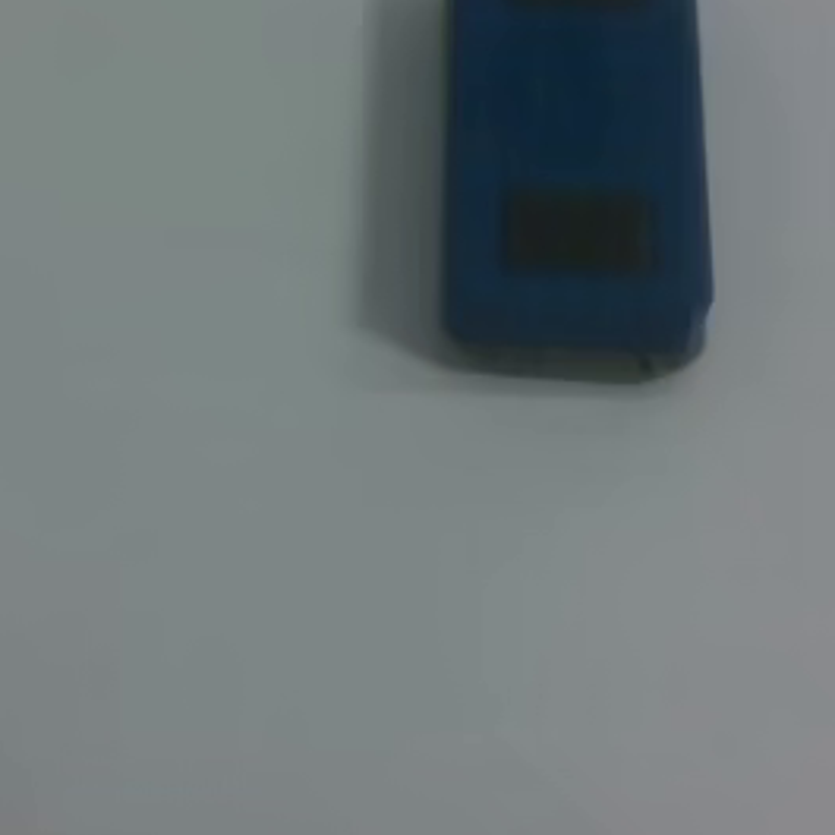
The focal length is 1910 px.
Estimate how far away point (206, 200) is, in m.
0.44
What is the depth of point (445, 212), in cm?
41.4
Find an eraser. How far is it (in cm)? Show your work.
Position in the image: (578, 137)
Edges: (442, 136), (703, 141)
Apparent size = √((703 − 442)² + (141 − 136)²) = 261 px
Actual size ≈ 5.7 cm
Distance from the camera = focal length × actual size / apparent size = 1910 × 5.7 / 261 = 41.7 cm
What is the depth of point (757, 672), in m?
0.38
